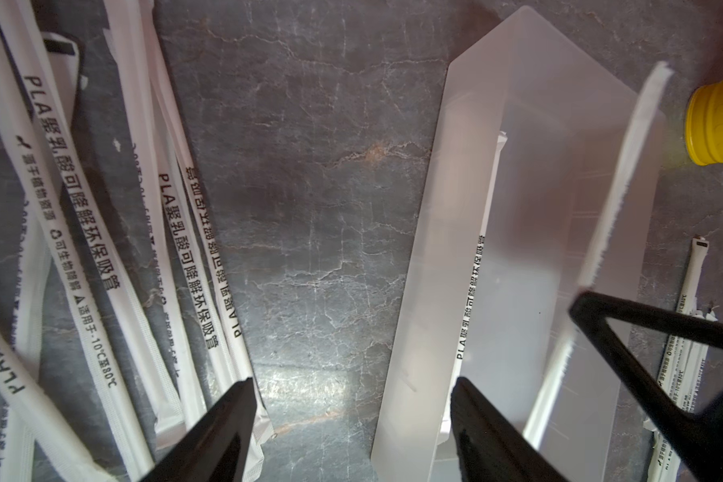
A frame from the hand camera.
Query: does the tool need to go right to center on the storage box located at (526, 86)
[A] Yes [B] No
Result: A
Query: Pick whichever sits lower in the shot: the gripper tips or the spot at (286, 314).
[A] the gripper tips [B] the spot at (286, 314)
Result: A
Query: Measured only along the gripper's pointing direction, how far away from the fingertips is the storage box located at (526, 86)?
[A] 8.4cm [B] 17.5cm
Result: B
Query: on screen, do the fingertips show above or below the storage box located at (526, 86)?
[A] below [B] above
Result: A
